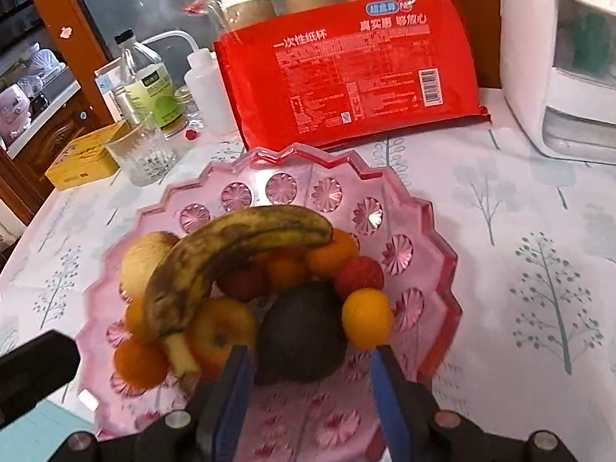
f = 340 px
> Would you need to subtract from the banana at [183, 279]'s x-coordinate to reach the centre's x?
no
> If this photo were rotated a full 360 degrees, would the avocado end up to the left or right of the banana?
right
